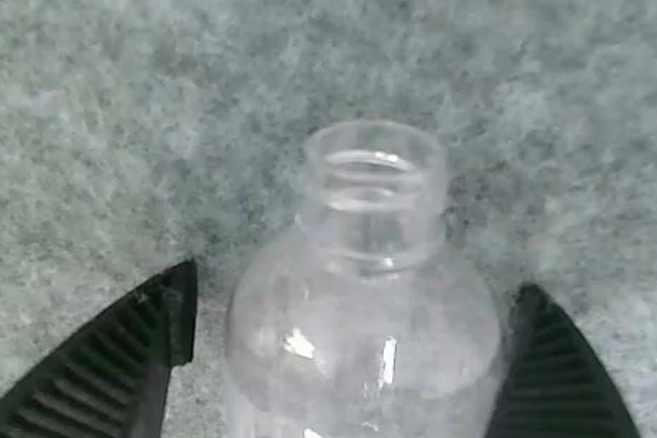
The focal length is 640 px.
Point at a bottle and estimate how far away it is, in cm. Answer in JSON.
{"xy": [366, 360], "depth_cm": 10.9}
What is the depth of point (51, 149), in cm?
11.0
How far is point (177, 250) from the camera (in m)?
0.117
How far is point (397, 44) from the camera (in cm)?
9.6
